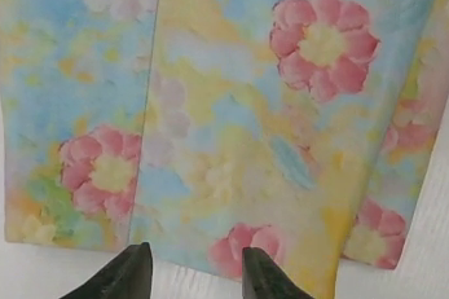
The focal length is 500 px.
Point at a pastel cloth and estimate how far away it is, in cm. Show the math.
Position in the image: (229, 53)
Opposite edges: (1, 92), (448, 92)
Span in the image = 448 − 1 = 447 px
Physical span ≈ 20.4 cm
Depth = focal length × physical span ÷ span in the image = 500 × 20.4 ÷ 447 = 22.8 cm
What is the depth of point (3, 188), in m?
0.26
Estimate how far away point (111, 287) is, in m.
0.11
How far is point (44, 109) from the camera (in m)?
0.23
